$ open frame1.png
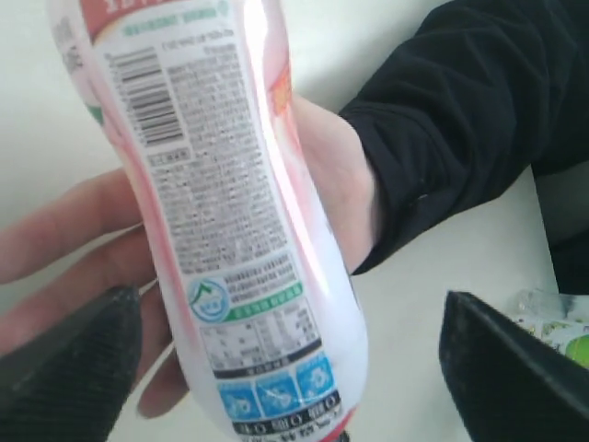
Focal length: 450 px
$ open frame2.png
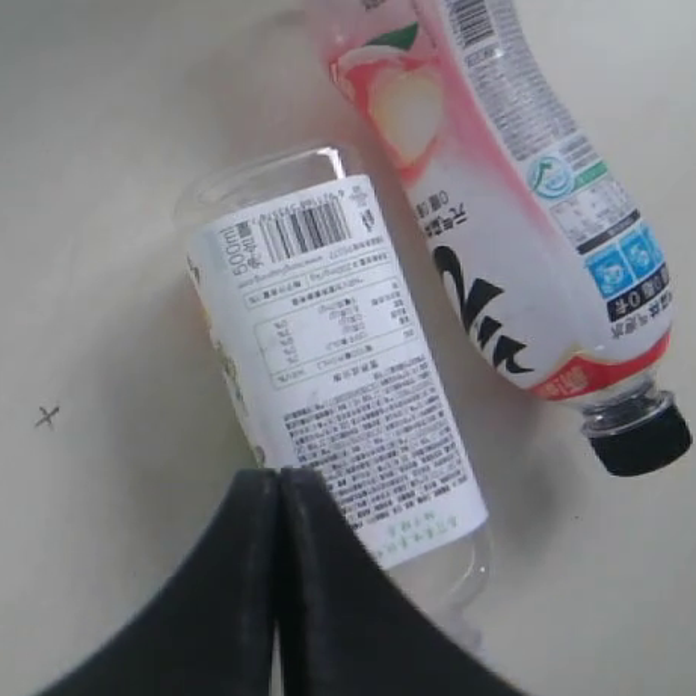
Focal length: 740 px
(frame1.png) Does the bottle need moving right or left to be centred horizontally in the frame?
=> Right
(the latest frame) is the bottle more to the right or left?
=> Right
